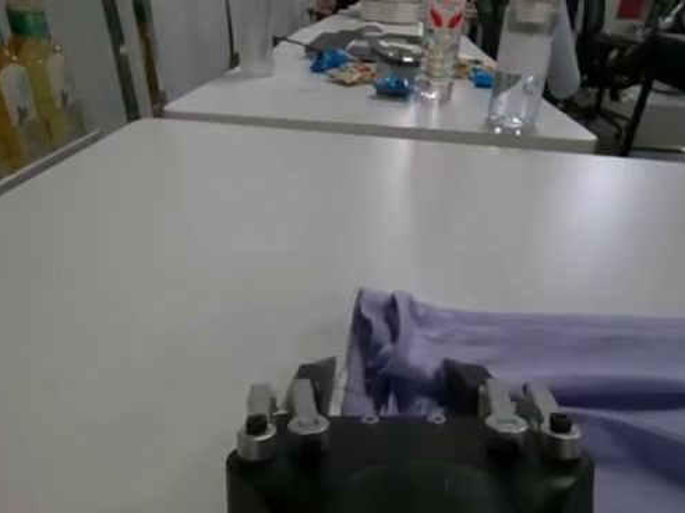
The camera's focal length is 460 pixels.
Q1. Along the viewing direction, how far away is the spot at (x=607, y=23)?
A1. approximately 427.2 cm

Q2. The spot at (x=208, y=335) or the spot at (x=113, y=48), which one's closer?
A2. the spot at (x=208, y=335)

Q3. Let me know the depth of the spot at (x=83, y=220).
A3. approximately 35.7 cm

